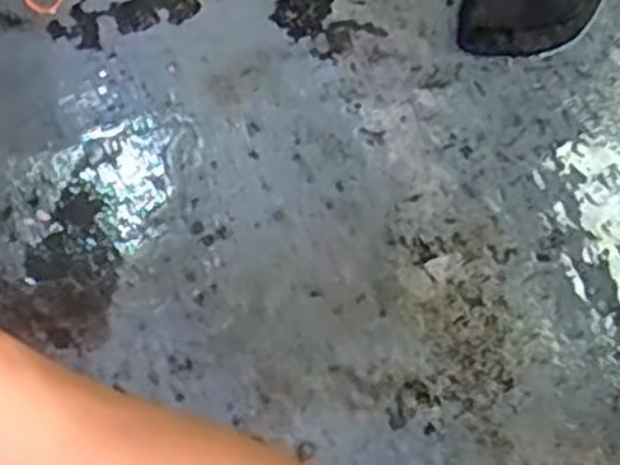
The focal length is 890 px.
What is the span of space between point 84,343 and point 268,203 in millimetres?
187

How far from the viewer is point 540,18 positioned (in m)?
0.803

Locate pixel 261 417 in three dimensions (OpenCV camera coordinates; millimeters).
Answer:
(-38, 143, 704)

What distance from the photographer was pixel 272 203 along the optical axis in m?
0.760

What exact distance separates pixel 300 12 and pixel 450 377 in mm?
361

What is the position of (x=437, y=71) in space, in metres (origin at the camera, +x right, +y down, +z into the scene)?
(0.117, -0.147, 0.805)

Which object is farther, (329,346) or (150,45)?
(150,45)

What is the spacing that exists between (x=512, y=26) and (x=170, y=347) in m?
0.417

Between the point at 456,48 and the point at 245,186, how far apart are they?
9.29 inches

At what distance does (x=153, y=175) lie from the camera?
0.763 metres

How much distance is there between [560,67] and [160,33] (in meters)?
0.372

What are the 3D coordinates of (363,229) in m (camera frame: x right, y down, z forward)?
(0.046, -0.003, 0.754)

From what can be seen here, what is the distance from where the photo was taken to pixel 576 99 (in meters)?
0.796

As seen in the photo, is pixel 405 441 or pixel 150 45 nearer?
pixel 405 441

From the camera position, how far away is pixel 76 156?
76.8 centimetres

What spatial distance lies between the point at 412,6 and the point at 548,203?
225 millimetres

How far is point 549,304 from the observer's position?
0.741 m

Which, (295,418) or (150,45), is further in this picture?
(150,45)

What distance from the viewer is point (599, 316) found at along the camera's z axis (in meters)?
0.736

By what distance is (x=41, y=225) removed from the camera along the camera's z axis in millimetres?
746

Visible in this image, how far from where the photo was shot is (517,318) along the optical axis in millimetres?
737
